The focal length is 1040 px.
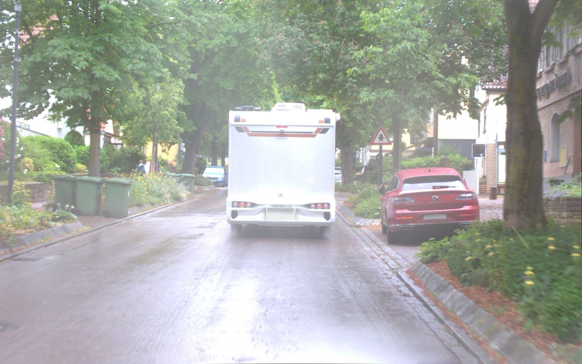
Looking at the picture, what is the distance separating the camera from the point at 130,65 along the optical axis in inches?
1168

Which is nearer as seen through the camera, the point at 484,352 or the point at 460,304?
the point at 484,352

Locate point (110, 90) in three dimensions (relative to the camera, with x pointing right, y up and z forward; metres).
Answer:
(-5.39, 2.64, 31.39)

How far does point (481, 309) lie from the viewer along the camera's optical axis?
33.4 feet

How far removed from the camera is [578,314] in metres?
7.67

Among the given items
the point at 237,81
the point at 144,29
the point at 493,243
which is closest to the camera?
the point at 493,243

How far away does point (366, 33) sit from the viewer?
32416 mm

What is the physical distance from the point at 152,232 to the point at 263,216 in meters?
3.42

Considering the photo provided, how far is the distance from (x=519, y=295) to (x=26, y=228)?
1211cm

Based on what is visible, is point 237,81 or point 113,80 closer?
point 113,80

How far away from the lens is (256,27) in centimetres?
5615

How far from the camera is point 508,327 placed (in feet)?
29.6

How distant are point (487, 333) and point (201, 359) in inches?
105

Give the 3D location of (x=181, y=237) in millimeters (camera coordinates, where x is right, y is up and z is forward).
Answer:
(-2208, -1218, 21315)

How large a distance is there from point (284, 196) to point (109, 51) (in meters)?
9.57

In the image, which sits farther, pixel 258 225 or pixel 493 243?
pixel 258 225

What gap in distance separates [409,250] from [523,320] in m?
9.82

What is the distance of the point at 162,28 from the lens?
31.7m

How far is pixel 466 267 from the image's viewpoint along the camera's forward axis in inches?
468

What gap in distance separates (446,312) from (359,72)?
1834 cm

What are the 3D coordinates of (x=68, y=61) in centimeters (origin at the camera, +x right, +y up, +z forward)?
(-591, 311, 2782)

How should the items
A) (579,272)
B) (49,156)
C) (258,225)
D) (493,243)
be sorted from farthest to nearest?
1. (49,156)
2. (258,225)
3. (493,243)
4. (579,272)

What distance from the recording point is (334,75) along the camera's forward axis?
30924 mm
